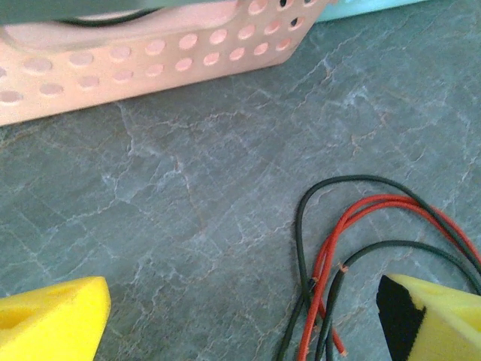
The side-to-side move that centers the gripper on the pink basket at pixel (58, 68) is 6.9 centimeters to the left.
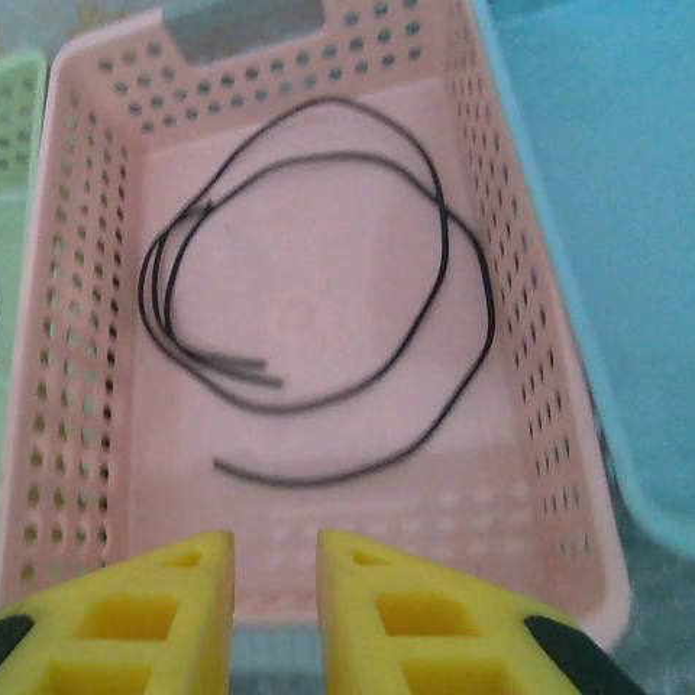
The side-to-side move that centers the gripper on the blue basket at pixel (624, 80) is 17.6 centimeters to the right.
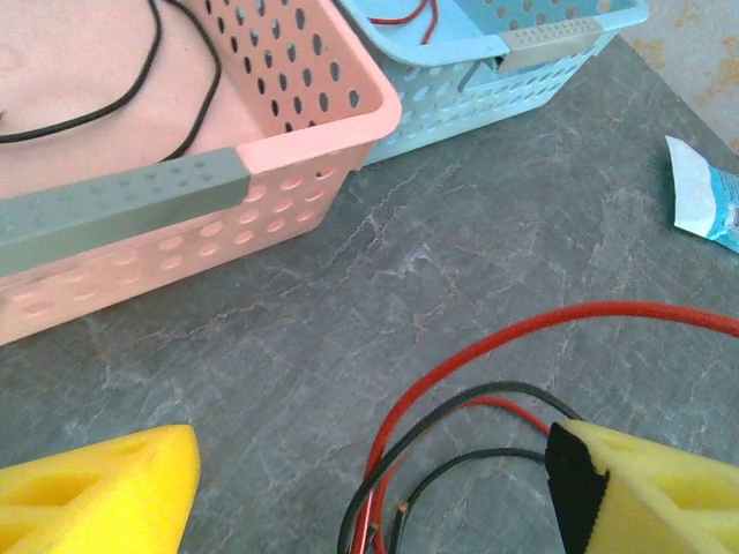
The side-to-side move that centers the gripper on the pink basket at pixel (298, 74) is 3.2 centimeters to the left.
